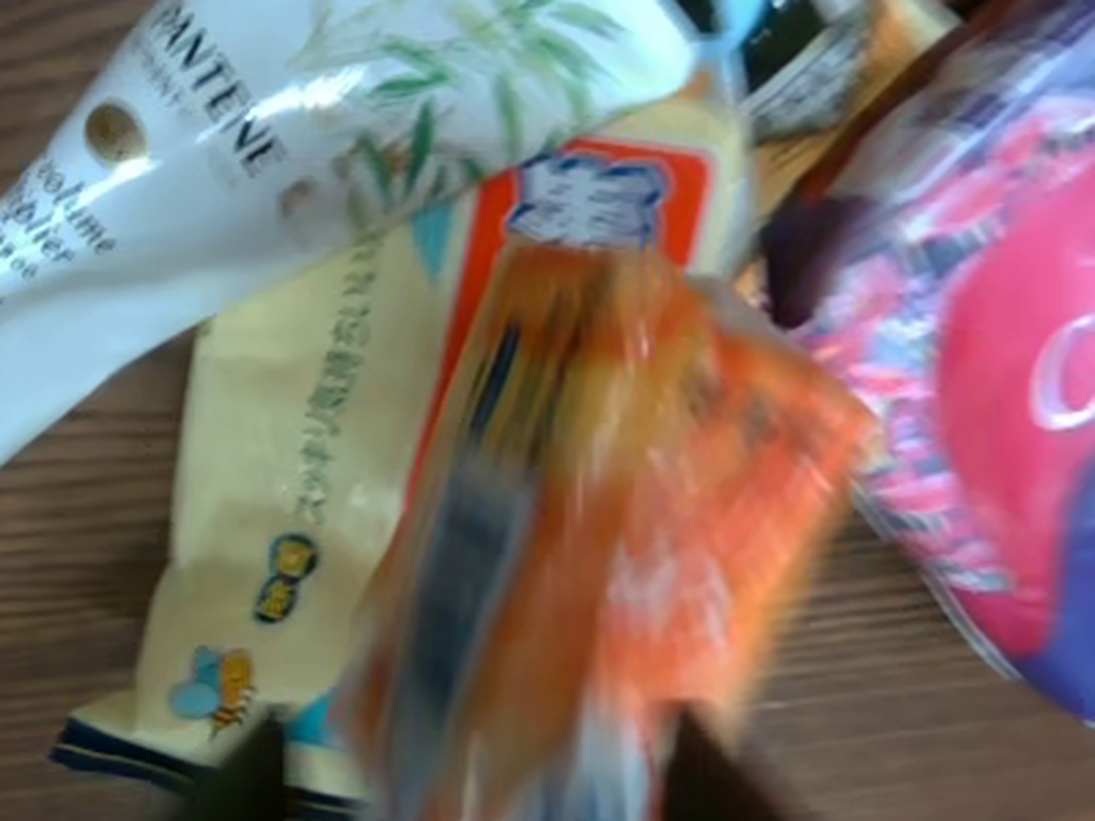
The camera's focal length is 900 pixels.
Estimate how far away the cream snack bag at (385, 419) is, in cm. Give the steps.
Real size ≈ 15.0 cm
Edge pixels: (134, 776), (583, 139)
Apparent size = √((583 - 134)² + (776 - 139)²) = 779 px
Depth = focal length · real size / apparent size = 900 · 15.0 / 779 = 17.3 cm
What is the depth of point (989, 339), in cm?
15.1
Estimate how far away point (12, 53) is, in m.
0.18
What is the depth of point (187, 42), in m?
0.14
